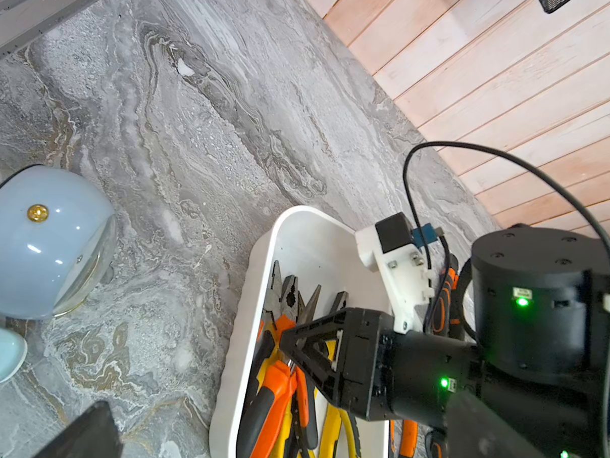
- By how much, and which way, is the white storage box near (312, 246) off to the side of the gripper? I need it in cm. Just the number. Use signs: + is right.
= 3.5
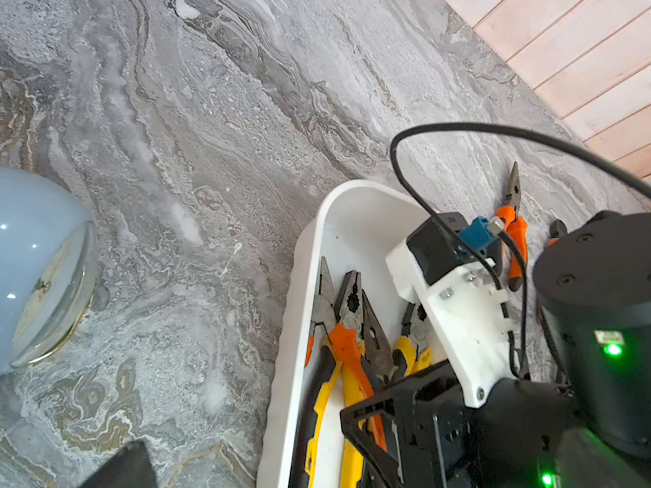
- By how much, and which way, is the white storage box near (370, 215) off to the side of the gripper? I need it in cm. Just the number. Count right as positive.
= 1.1
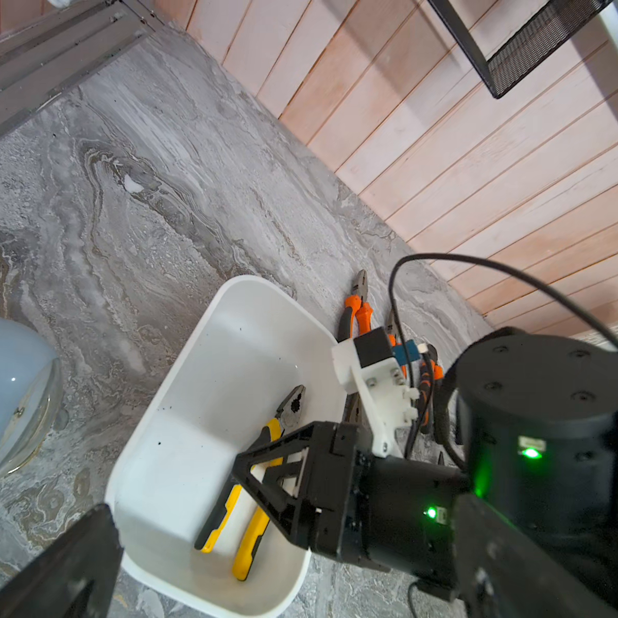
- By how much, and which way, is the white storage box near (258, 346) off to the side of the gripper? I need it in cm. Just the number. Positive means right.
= -3.0
